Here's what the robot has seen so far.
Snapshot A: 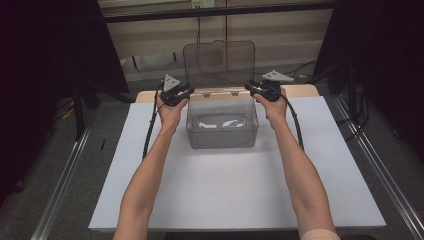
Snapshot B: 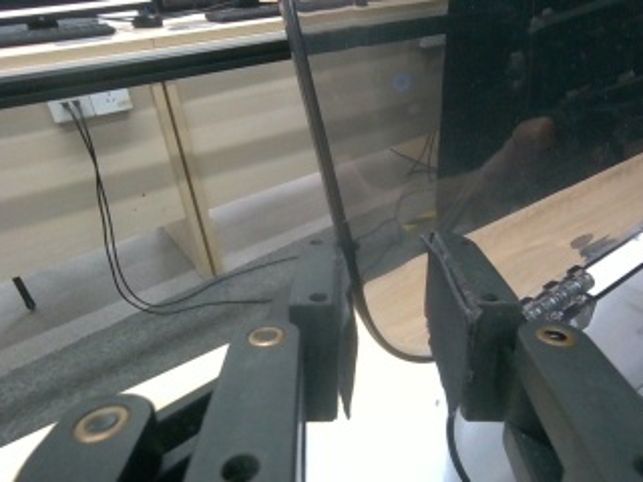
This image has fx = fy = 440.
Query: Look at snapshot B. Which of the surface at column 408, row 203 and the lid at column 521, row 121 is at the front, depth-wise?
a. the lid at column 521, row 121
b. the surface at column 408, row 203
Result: b
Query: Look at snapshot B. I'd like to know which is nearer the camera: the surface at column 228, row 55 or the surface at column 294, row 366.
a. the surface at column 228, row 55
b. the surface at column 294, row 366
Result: b
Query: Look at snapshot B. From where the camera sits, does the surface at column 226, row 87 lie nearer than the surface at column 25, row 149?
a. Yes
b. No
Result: b
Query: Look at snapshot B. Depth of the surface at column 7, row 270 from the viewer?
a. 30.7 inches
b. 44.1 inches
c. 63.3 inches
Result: b
